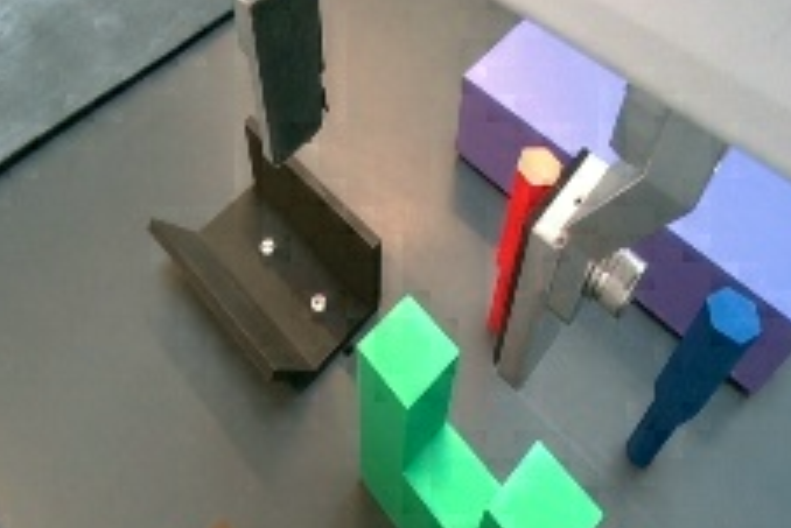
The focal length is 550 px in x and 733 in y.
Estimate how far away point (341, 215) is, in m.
0.326
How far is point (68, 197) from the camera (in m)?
0.403
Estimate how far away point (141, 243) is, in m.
0.383
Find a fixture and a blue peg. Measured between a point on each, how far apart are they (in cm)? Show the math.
Fixture: at (281, 267), depth ≈ 36.5 cm
Blue peg: at (677, 372), depth ≈ 25.6 cm
Gap in the image plane ≈ 20.8 cm
Depth gap = 36.5 - 25.6 = 10.9 cm
Straight-line distance = sqrt(gap in the image plane^2 + depth gap^2) = sqrt(20.8^2 + 10.9^2) = 23.5 cm
